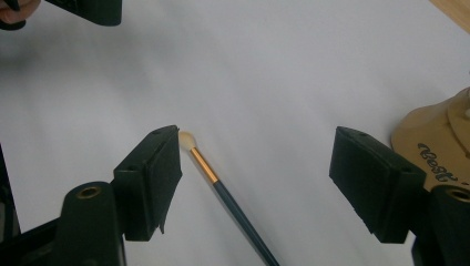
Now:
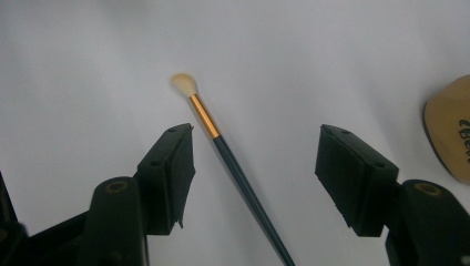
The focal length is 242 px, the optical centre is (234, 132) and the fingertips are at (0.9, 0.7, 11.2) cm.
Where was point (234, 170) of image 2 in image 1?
[234, 210]
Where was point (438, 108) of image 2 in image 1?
[400, 137]
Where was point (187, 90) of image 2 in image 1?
[188, 144]
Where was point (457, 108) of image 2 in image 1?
[413, 134]
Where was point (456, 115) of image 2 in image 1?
[414, 140]
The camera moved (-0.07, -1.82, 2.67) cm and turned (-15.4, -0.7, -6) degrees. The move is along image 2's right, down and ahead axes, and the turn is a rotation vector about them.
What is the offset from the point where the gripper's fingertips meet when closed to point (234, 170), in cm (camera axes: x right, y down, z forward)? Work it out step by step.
Match in image 1: (234, 210)
Lens distortion: small
With the camera's turn undone = (234, 210) rotated by (15.4, 0.7, 6) degrees = (232, 142)
Disparity in y = 142 − 170 = -28 px
Pixels from centre = 142 − 132 = 10 px
Depth = (focal length × move down − pixels from centre × move ahead) ÷ disparity = (242 × (-1.82) − 10 × 2.67) ÷ (-28) = (-440.44 − 26.7) ÷ (-28) = -467.14 ÷ (-28) = 16.7 cm
Right of the camera = (x − centre x) × depth ÷ focal length = (234 − 234) × 16.7 ÷ 242 = 0.0 cm
Down from the camera = (y − centre y) × depth ÷ focal length = (170 − 132) × 16.7 ÷ 242 = 2.6 cm
From the fingertips = (right, down, depth) − fingertips = (0.0, 2.6, 16.7) − (0.9, 0.7, 11.2) = (-0.9, 1.9, 5.5) cm
Between the fingers? no
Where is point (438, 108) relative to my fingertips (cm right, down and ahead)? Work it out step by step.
Match in image 1: (400, 137)
Lens distortion: small
With the camera's turn undone = (400, 137) rotated by (15.4, 0.7, 6) degrees = (410, 89)
Disparity in x = 410 − 438 = -28 px
Pixels from centre = 410 − 234 = 176 px
Depth = (focal length × move right − pixels from centre × move ahead) ÷ disparity = (242 × (-0.07) − 176 × 2.67) ÷ (-28) = (-16.94 − 469.92) ÷ (-28) = -486.86 ÷ (-28) = 17.4 cm
Right of the camera ≈ 14.8 cm
Down from the camera ≈ -1.8 cm
From the fingertips = (right, down, depth) − fingertips = (14.8, -1.8, 17.4) − (0.9, 0.7, 11.2) = (13.9, -2.5, 6.2) cm
Between the fingers? no
